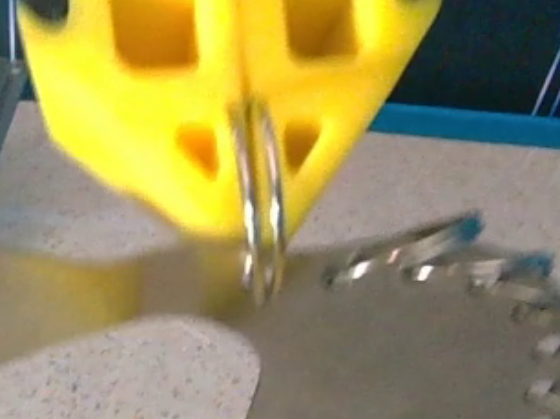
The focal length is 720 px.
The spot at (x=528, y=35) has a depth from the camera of 29.2 inches.
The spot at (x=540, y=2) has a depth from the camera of 28.5 inches.
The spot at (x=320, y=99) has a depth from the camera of 3.5 inches.
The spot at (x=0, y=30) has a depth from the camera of 26.0 inches.
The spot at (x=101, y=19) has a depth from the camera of 3.1 inches.
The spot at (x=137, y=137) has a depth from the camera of 3.2 inches.
